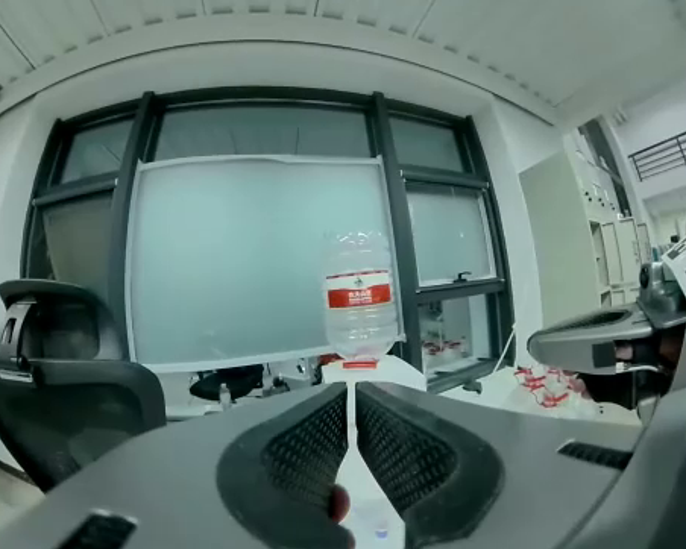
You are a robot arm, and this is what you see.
Which is the closer of the two, point (152, 384) or point (351, 197)?
1. point (152, 384)
2. point (351, 197)
=> 1. point (152, 384)
Which is the closer of the two, point (199, 116) or point (492, 93)?
1. point (199, 116)
2. point (492, 93)
=> 1. point (199, 116)
Give me the range from the camera to point (229, 153).
1. 2.61 meters
2. 1.29 meters
3. 0.63 meters
4. 0.31 meters
=> 2. 1.29 meters
How far is point (258, 247) from me, looking through this camera?
1. 0.56 meters
2. 1.21 meters
=> 2. 1.21 meters
